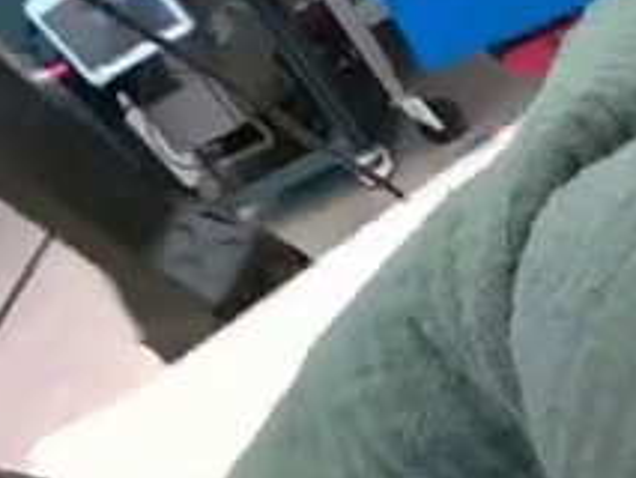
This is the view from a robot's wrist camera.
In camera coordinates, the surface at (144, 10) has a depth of 2.3 m.
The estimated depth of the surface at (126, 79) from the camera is 2.5 m.
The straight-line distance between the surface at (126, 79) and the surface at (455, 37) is 1.2 m.
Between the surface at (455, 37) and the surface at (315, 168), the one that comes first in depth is the surface at (455, 37).
